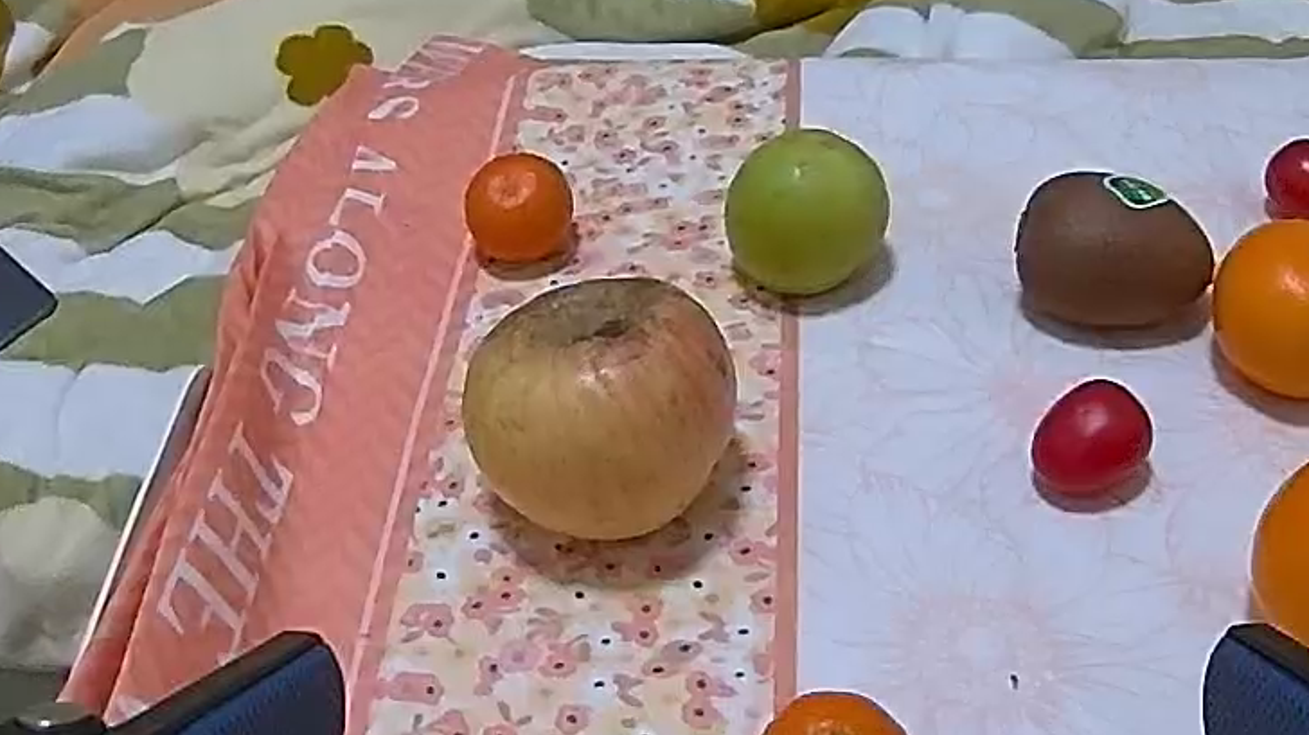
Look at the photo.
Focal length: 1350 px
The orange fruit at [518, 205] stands 1.2 inches high.
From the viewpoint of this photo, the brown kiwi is 15.7 inches away.
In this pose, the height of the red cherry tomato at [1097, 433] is 0.9 inches.
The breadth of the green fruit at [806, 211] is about 2.1 inches.
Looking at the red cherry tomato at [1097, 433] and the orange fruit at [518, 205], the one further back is the orange fruit.
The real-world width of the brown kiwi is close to 2.4 inches.
